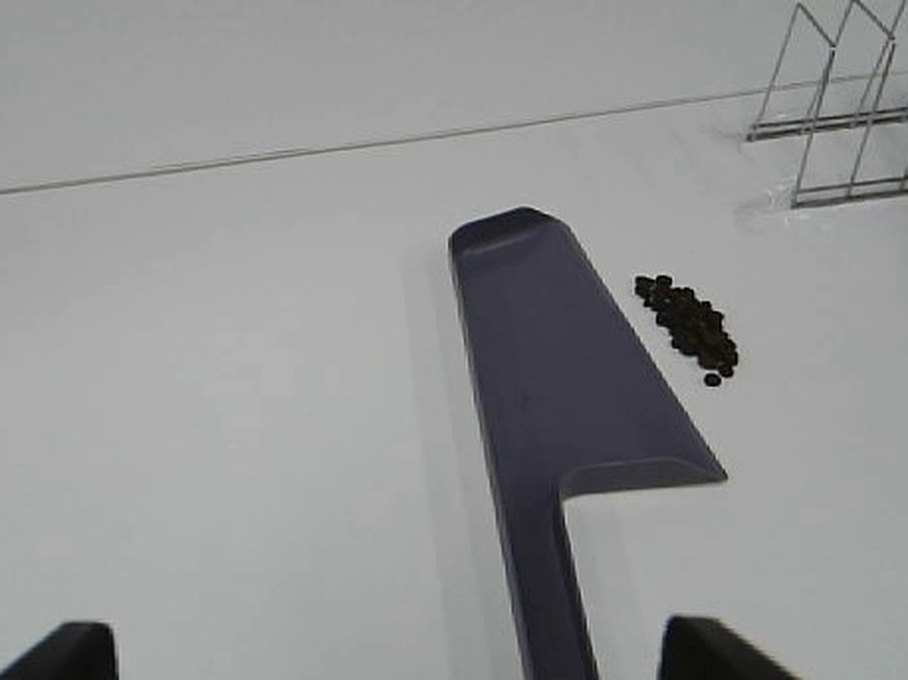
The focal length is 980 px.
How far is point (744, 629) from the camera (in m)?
0.439
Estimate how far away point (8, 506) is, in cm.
50.1
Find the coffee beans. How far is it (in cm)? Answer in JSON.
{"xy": [690, 328], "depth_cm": 56.5}
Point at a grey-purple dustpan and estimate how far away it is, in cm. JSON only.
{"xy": [558, 379], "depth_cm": 53.8}
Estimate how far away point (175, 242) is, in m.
0.641
